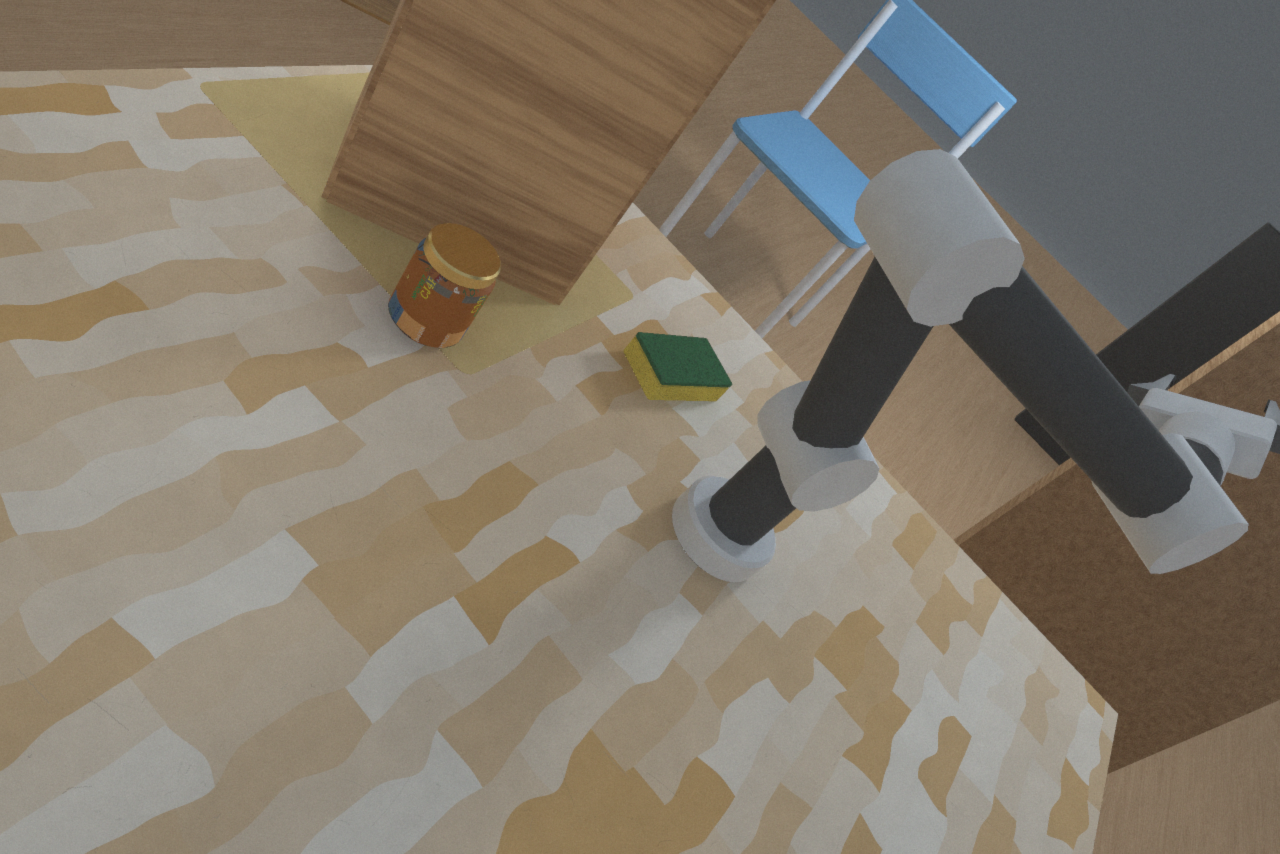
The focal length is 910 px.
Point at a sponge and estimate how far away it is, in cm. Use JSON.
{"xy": [677, 367], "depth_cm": 99.3}
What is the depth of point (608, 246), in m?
1.135
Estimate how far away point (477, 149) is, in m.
0.856
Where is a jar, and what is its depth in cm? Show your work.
Location: (444, 285)
Edges: (410, 338), (476, 233)
Apparent size = sqrt((476 - 410)**2 + (338 - 233)**2) = 124 px
True size ~ 11.3 cm
Distance from the camera = focal length * true size / apparent size = 910 * 11.3 / 124 = 82.9 cm
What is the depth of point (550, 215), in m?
0.912
